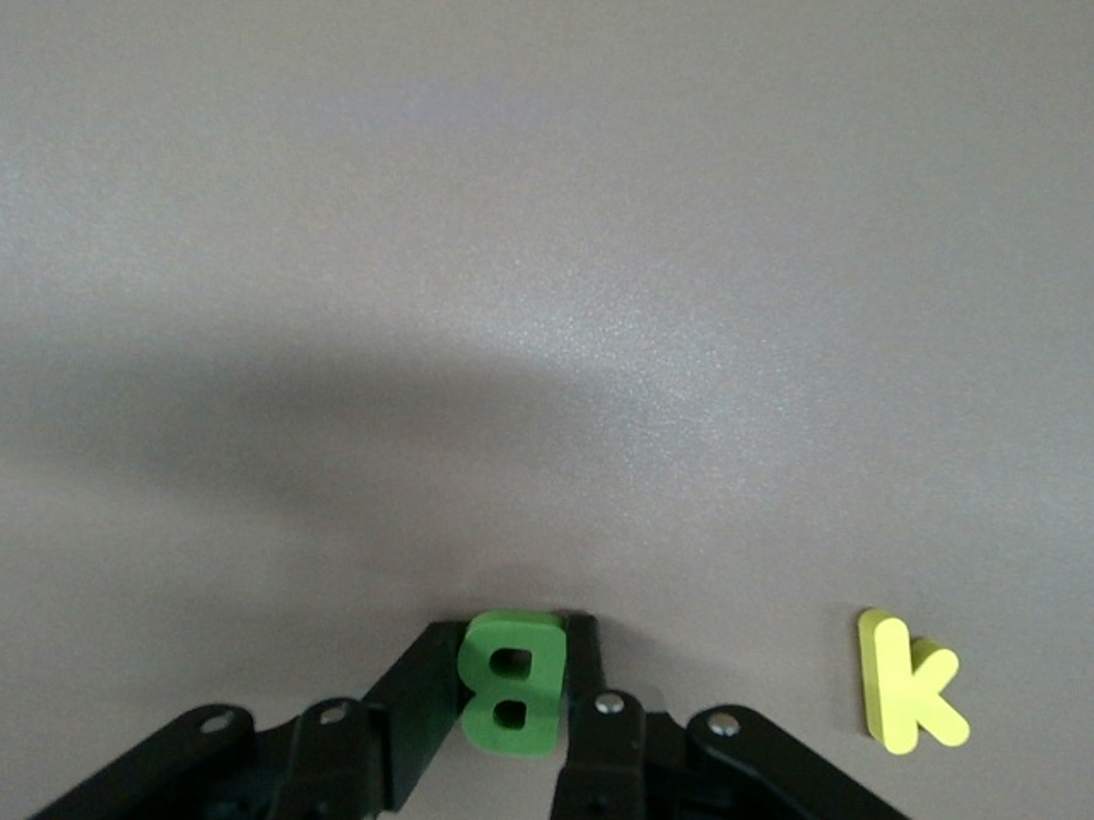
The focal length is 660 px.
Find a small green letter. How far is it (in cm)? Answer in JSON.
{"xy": [515, 650], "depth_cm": 15.5}
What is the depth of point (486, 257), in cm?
15.3
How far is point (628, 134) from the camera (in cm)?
15.5
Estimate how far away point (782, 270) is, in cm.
15.9
